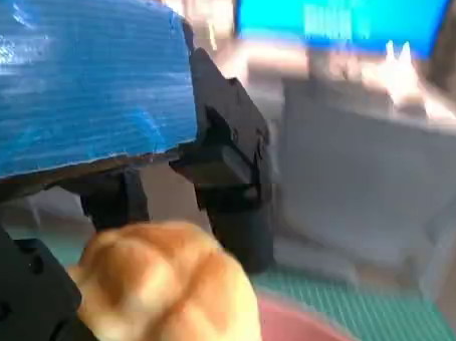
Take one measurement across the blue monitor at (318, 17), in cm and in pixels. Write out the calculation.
Physical size ~ 51.7 cm
Endpoints: (236, 17), (443, 17)
Apparent size = 443 - 236 = 207 px
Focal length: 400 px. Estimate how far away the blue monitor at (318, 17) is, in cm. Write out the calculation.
Distance from the camera = focal length * physical size / apparent size = 400 * 51.7 / 207 = 99.9 cm
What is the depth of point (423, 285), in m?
1.092
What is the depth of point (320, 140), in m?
0.901
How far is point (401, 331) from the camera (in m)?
0.410
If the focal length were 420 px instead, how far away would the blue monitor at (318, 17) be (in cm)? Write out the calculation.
Distance from the camera = focal length * physical size / apparent size = 420 * 51.7 / 207 = 104.9 cm
